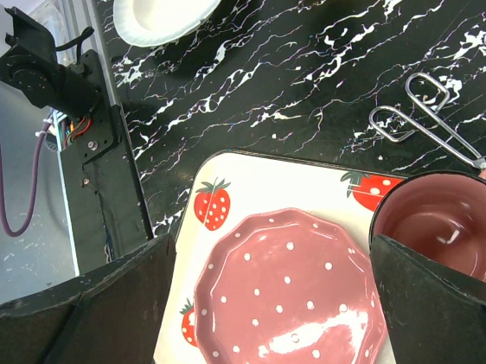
Suppose the planner mirrors the frame horizontally. Which side, right or left, holds the pink mug located at (457, 218)? left
If horizontal pixel positions are counted from the image's right edge, is the pink mug located at (457, 218)'s value smaller or larger than the gripper's? smaller
